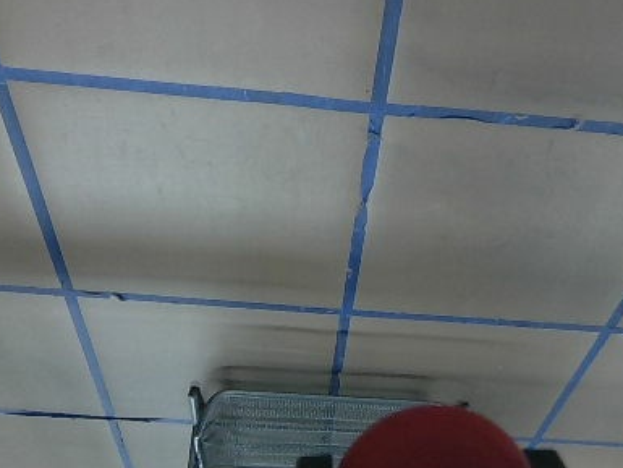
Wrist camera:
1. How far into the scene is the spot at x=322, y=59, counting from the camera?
45.6cm
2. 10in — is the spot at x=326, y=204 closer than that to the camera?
No
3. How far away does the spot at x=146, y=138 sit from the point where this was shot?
51.6cm
